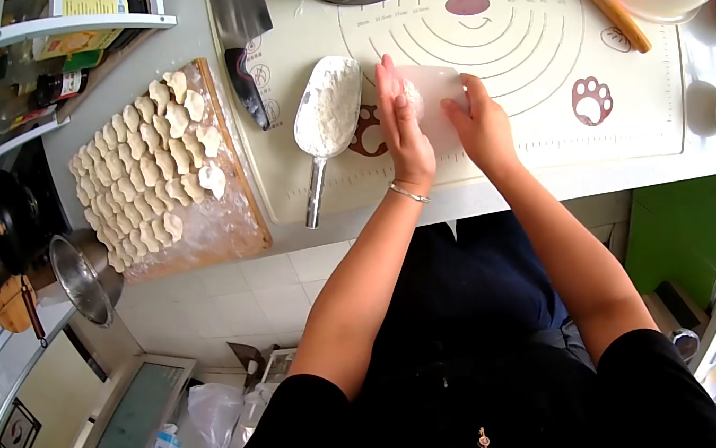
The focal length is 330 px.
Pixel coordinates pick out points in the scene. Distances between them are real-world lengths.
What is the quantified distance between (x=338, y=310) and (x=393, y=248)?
93 mm

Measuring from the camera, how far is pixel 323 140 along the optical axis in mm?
410

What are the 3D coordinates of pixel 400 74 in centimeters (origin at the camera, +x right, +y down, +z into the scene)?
(4.8, -18.9, 38.0)

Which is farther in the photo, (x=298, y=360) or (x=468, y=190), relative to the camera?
(x=468, y=190)

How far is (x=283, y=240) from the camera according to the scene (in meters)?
0.519

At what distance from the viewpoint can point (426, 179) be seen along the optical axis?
0.366 meters

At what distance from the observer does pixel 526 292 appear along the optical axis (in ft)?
1.205

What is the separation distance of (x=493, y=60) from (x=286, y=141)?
0.299 meters

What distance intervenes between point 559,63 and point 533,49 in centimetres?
4.2

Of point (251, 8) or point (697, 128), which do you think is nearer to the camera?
point (697, 128)

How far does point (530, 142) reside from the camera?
1.281ft

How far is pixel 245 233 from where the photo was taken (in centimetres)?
49.9

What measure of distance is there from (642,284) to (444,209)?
1078 millimetres

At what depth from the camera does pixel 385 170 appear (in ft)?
1.469

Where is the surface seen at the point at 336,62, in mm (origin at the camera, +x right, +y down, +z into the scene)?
(-34, -205, 380)

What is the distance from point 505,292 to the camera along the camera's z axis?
14.42 inches

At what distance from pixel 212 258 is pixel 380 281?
0.335m

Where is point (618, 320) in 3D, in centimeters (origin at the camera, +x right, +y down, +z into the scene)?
(23.6, 8.8, 21.8)

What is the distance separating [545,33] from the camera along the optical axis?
320 mm

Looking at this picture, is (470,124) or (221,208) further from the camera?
(221,208)

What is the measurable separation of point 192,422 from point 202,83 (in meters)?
1.564
